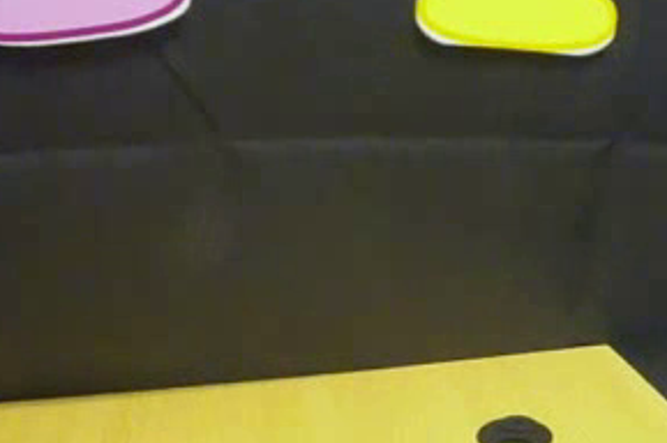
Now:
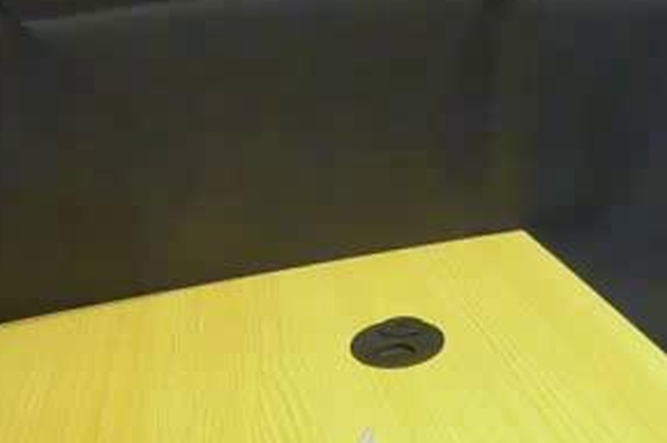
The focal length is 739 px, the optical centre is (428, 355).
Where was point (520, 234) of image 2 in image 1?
[605, 348]
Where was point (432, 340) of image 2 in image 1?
[543, 436]
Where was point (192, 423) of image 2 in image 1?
out of view
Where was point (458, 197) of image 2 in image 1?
[557, 314]
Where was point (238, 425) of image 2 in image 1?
out of view
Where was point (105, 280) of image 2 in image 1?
[255, 360]
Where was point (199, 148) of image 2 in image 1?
[356, 259]
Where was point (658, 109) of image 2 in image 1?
out of view
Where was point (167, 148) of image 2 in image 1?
[329, 257]
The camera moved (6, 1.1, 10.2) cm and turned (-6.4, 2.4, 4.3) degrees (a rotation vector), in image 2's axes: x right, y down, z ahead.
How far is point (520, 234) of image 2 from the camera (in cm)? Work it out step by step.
In image 1: (605, 348)
Lens distortion: too large to triangulate
Depth ≈ 56.8 cm
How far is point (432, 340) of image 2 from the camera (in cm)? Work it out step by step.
In image 1: (543, 436)
Lens distortion: too large to triangulate
Depth ≈ 43.2 cm
